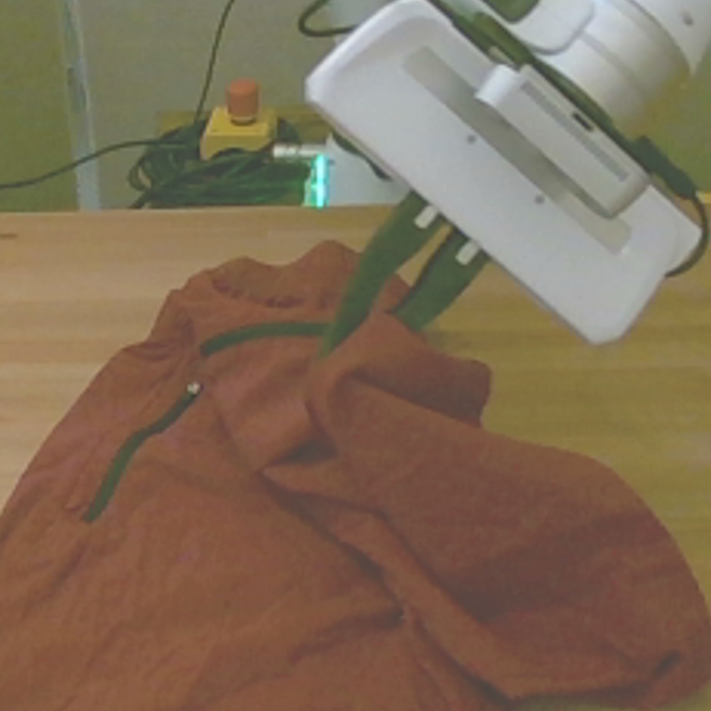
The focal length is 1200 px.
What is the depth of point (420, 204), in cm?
58.4
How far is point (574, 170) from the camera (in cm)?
58.0
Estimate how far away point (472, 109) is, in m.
0.574
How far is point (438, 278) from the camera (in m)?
0.589
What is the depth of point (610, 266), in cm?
58.5
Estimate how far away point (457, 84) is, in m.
0.573
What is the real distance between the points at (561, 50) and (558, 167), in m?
0.060
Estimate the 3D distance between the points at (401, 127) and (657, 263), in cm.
14.3
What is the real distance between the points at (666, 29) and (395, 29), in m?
0.122
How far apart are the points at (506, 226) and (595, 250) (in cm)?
4.6
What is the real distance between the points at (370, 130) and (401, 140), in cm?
1.5
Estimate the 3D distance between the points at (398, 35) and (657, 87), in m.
0.121
